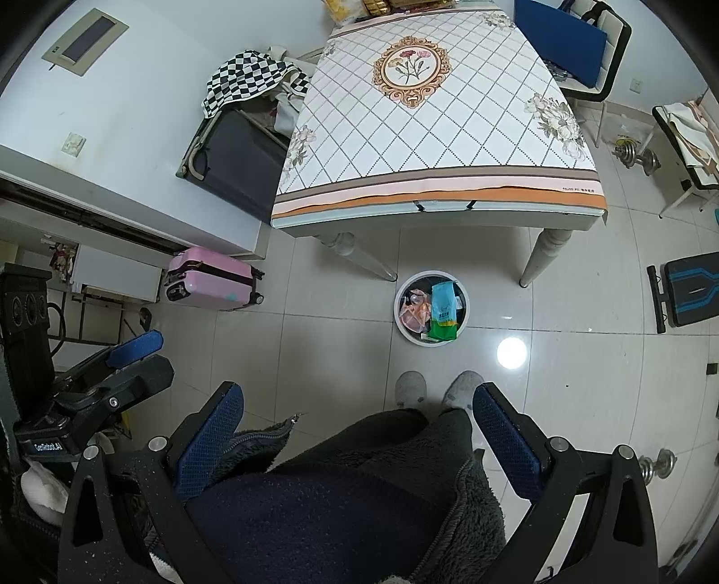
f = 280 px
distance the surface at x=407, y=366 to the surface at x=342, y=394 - 0.33 m.
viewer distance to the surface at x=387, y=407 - 1.14 m.
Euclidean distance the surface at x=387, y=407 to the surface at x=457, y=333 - 0.51 m.
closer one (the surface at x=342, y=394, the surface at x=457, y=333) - The surface at x=457, y=333.
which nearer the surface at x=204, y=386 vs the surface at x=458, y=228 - The surface at x=458, y=228.
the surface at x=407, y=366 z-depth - 1.14 m.
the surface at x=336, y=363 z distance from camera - 1.27 m.
